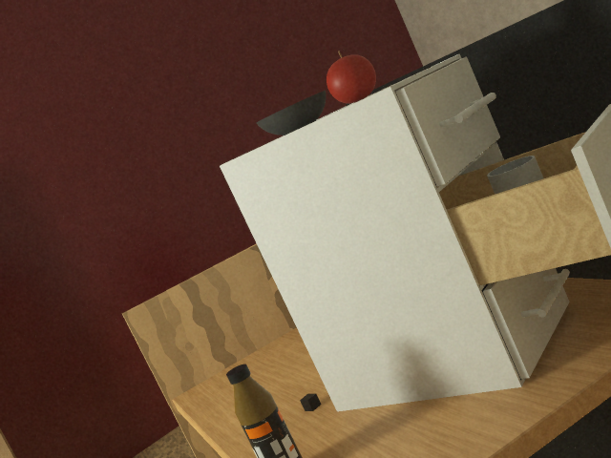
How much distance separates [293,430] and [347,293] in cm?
25.8

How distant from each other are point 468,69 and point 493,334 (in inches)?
15.30

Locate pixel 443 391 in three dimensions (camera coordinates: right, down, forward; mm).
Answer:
(193, 227, 1007)

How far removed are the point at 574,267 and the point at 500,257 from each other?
1.600 feet

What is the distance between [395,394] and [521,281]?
0.24 meters

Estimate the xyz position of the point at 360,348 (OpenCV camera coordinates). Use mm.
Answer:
(81, 176, 1057)

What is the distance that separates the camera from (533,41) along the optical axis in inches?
45.28

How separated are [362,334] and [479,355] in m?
0.17

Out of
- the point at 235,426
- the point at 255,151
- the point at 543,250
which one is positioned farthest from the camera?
the point at 235,426

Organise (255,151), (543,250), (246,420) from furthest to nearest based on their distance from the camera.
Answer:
1. (255,151)
2. (246,420)
3. (543,250)

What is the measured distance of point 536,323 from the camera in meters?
1.00

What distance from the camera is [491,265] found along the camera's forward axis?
0.91m

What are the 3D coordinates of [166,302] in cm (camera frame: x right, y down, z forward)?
(-30.8, 16.4, 159.9)

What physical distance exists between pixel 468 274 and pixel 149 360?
89.1 centimetres

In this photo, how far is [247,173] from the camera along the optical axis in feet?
3.44

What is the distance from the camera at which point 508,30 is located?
1.19 metres

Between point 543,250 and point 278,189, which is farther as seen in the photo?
point 278,189

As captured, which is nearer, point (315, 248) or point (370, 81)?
point (370, 81)

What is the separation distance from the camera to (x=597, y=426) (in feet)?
4.87

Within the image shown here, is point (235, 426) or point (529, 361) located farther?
point (235, 426)

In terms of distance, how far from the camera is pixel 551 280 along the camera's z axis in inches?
41.43

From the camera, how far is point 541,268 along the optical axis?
2.873 ft

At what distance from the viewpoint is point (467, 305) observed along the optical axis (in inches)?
36.89
